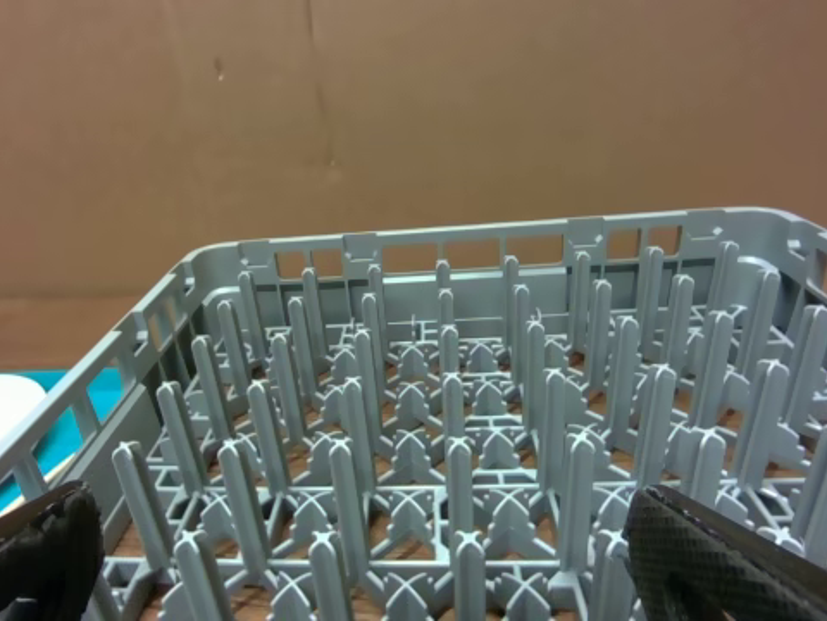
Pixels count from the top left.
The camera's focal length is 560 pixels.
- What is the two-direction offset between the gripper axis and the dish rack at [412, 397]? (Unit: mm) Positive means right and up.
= +32, -144
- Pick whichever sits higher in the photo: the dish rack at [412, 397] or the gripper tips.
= the dish rack at [412, 397]
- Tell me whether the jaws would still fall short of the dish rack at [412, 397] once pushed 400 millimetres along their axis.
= no
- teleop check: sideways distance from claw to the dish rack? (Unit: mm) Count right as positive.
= +32
